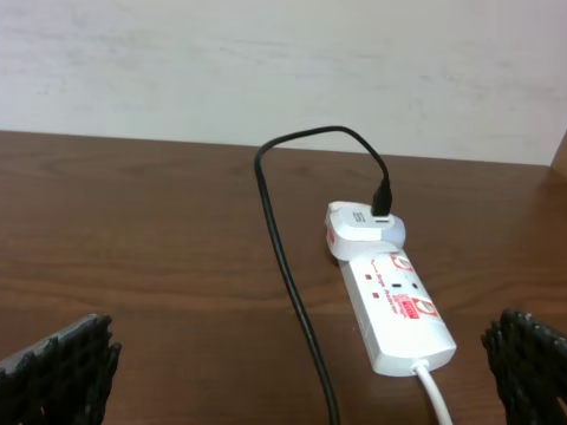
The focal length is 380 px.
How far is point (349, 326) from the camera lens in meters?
0.320

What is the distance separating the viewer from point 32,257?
36.1 cm

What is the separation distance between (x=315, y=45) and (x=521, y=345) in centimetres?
54.1

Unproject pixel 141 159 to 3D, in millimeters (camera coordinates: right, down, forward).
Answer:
(-205, -76, 557)

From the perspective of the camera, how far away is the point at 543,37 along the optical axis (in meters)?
0.564

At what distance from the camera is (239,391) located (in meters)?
0.263

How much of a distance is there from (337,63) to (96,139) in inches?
15.38

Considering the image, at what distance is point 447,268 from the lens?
15.70 inches

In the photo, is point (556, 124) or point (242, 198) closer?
point (242, 198)

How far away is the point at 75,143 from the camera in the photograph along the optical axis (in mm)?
585

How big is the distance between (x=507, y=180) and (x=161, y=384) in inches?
23.18

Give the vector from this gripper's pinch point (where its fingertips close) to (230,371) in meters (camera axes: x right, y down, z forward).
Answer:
(-0.040, 0.080, 0.181)

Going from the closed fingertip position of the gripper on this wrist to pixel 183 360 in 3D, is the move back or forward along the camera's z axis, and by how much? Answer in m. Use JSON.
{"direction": "forward", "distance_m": 0.186}

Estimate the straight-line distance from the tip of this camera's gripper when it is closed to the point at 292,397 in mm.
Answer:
191

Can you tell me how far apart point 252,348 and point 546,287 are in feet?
1.017

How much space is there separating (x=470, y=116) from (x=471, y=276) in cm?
34.6

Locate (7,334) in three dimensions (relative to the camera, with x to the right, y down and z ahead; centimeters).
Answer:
(-20.5, 9.1, 28.7)

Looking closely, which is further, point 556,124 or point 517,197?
point 556,124

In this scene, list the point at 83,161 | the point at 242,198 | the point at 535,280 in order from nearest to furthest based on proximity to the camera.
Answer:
1. the point at 535,280
2. the point at 242,198
3. the point at 83,161

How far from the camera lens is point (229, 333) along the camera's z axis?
30.5cm

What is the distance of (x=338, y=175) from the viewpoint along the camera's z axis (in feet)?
1.854

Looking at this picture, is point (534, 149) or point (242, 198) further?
point (534, 149)

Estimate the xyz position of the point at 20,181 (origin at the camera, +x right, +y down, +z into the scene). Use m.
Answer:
(-0.325, -0.039, 0.477)

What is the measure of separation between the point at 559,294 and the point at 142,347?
0.395 m

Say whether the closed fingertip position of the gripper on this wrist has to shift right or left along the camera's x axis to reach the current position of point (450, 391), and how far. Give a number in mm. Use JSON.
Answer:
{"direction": "right", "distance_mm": 120}

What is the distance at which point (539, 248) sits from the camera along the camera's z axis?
1.466ft

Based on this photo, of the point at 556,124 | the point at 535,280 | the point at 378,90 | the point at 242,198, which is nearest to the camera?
the point at 535,280
